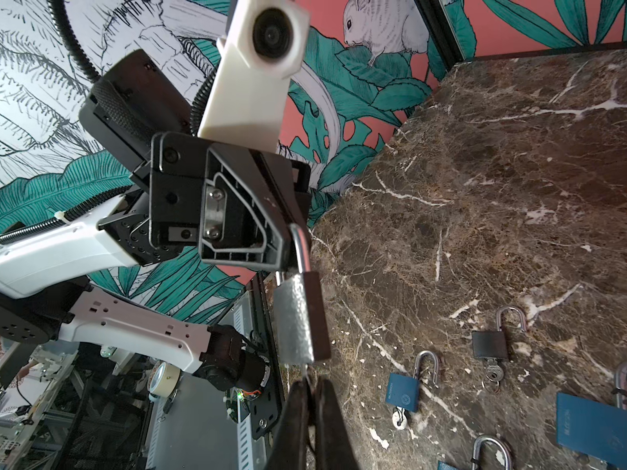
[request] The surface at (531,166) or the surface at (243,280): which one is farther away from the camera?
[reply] the surface at (243,280)
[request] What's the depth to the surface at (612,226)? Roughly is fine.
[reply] 11 in
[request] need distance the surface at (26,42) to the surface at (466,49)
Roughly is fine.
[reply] 34 in
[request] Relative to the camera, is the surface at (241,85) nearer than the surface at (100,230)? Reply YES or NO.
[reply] YES
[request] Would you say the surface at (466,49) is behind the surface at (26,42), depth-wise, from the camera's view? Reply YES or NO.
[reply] YES
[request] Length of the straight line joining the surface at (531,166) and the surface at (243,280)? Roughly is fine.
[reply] 28 in
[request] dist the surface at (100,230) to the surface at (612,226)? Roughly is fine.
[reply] 20 in
